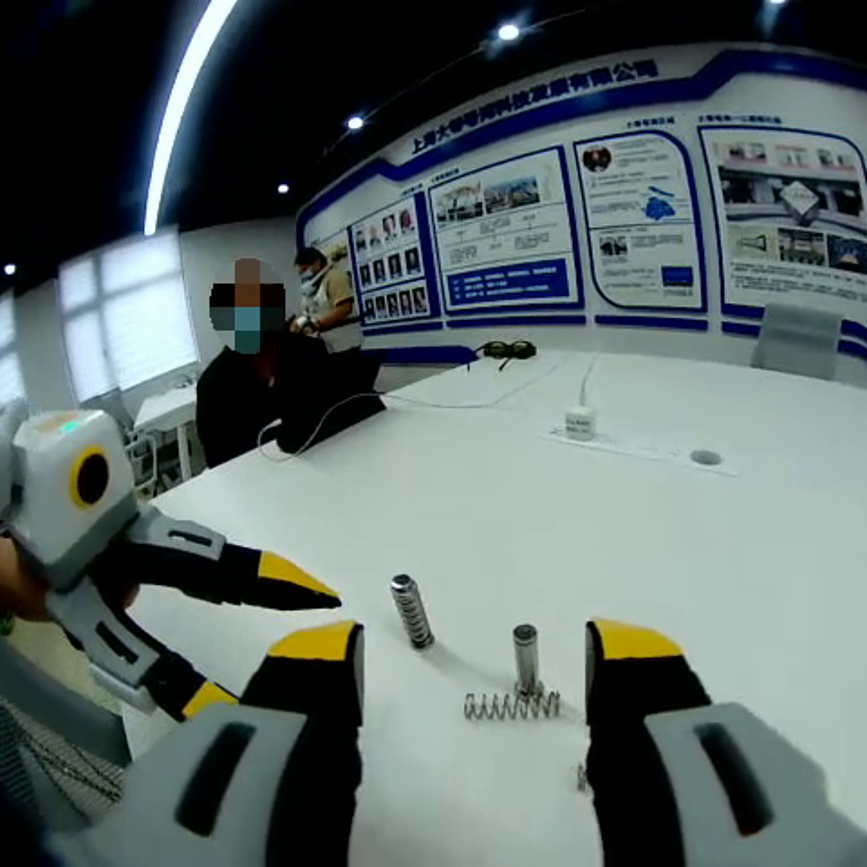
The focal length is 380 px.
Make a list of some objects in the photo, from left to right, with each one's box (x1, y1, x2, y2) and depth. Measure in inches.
black laptop: [275, 349, 385, 453]; 25.0 in
metal spring: [390, 574, 434, 648]; 8.1 in
metal spring: [464, 692, 560, 721]; 6.8 in
metal pin: [513, 623, 542, 699]; 6.9 in
white power adapter: [565, 405, 596, 441]; 18.8 in

